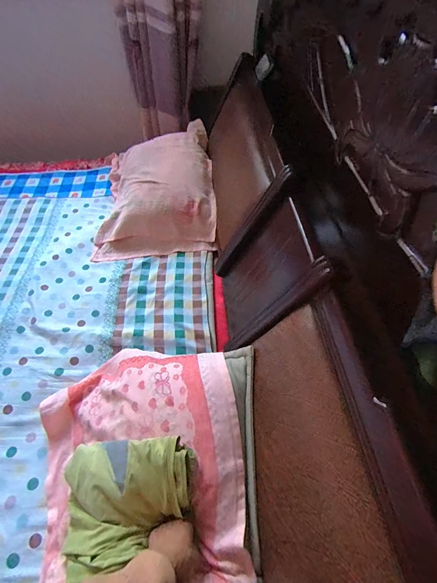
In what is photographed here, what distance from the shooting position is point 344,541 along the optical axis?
14.48 inches

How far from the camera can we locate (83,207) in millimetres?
1128

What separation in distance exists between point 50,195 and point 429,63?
4.209 feet

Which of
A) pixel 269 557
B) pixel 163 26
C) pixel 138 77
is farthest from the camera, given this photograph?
pixel 138 77

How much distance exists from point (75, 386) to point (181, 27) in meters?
1.441

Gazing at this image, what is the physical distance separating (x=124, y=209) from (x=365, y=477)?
967mm

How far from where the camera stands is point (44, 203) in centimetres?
116.4

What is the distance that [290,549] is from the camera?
1.443 feet

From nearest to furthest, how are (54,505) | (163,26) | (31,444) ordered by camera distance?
(54,505), (31,444), (163,26)

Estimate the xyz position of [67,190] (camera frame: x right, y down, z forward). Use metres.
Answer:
(-0.639, -0.425, 1.226)

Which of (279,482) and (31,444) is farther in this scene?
(31,444)

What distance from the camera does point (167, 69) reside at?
131.9 centimetres

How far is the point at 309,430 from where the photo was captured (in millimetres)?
449

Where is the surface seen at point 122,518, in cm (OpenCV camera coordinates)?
(-16.3, 38.2, 49.0)

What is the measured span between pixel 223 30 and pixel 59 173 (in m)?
0.939

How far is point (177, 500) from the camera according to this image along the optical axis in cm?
49.1

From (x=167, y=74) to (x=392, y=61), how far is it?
121.6 cm

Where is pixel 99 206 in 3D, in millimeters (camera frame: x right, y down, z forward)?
(-465, -331, 1137)

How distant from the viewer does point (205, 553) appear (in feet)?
1.571

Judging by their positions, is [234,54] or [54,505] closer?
[54,505]

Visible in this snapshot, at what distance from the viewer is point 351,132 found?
55.2cm

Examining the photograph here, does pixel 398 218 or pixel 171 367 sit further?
pixel 171 367

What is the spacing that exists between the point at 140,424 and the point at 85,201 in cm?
92.6
